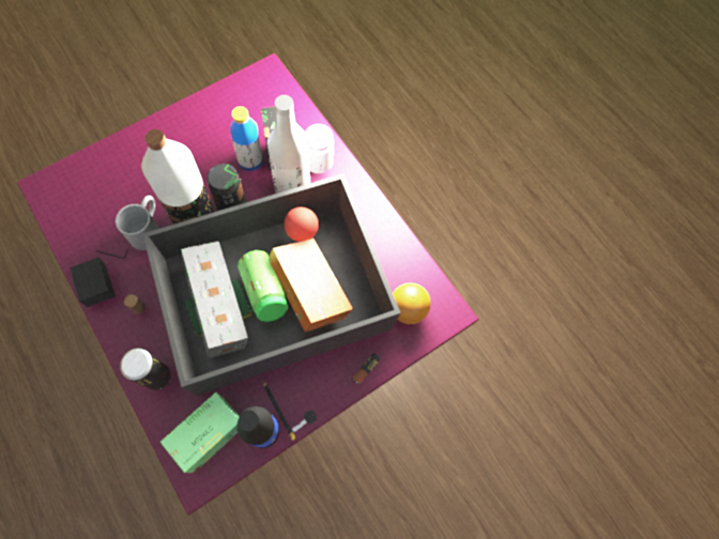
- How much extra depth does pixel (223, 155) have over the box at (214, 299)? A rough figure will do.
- ~20 cm
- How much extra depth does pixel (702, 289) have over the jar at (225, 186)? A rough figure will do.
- ~115 cm
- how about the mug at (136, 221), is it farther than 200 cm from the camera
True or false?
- false
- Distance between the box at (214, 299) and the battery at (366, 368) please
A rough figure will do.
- ~32 cm
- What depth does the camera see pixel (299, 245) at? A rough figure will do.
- ~105 cm
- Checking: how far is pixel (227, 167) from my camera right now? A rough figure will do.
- ~105 cm
